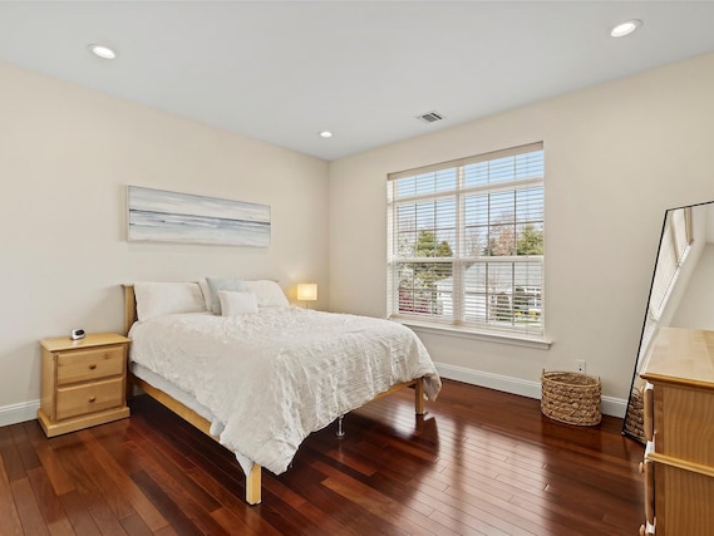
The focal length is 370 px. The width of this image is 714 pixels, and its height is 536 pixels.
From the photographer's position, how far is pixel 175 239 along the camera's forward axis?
3621 millimetres

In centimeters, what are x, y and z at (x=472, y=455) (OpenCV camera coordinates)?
(73, 119, 235)

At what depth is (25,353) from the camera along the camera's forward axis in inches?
112

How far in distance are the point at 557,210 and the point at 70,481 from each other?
12.8 ft

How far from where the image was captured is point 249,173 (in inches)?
168

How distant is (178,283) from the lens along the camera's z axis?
11.8 ft

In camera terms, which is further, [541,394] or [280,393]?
[541,394]

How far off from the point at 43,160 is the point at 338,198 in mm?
3069

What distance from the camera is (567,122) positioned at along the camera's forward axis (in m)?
3.17

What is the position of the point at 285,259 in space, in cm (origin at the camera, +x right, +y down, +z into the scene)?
(-89, -11, 463)

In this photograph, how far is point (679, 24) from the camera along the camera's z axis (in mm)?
2247

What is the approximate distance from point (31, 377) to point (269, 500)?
2.30 meters

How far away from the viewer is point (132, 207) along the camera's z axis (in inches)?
132

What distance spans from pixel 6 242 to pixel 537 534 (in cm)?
381

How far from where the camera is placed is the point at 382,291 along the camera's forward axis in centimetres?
453

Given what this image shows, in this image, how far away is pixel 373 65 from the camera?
272 cm

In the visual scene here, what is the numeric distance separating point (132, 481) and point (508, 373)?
10.0ft

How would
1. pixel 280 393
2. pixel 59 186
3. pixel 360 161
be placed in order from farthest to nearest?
pixel 360 161, pixel 59 186, pixel 280 393

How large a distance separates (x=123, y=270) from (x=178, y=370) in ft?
4.68

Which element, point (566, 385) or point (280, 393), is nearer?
point (280, 393)

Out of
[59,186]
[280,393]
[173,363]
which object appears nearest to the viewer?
[280,393]

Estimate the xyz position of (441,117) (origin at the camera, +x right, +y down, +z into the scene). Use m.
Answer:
(0.83, -1.48, 3.64)

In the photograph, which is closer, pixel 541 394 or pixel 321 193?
pixel 541 394
